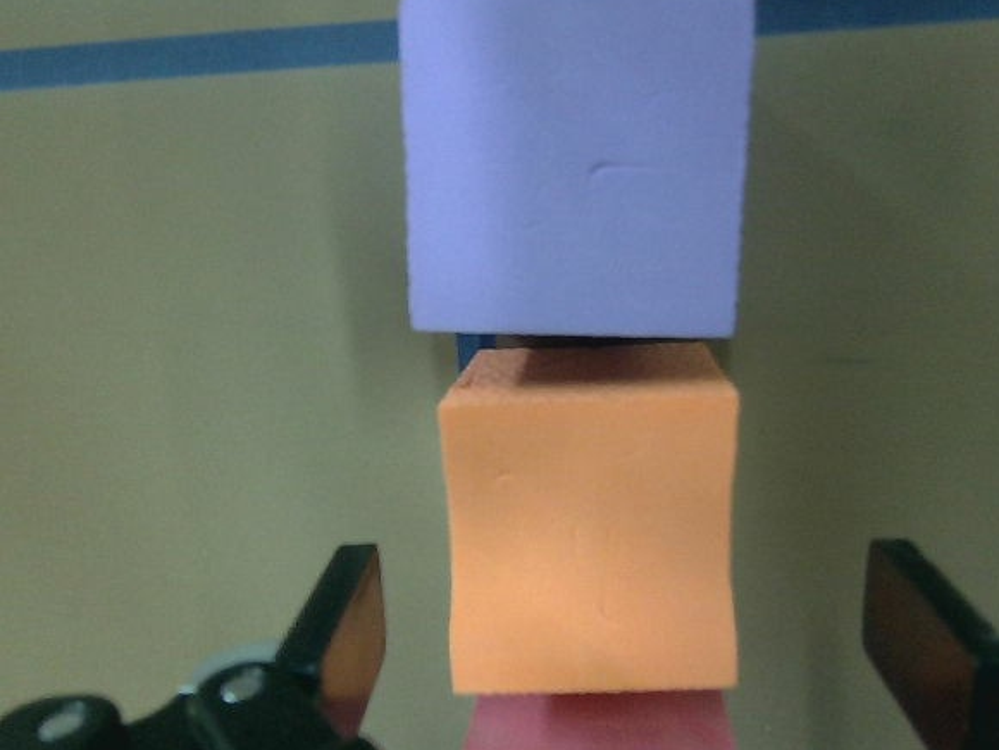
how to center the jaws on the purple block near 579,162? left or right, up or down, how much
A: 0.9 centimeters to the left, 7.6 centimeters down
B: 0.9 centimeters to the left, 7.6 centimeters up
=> B: 0.9 centimeters to the left, 7.6 centimeters up
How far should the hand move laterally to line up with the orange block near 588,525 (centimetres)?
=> 0.7 centimeters to the left
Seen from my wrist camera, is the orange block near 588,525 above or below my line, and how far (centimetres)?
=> 0.9 centimeters up
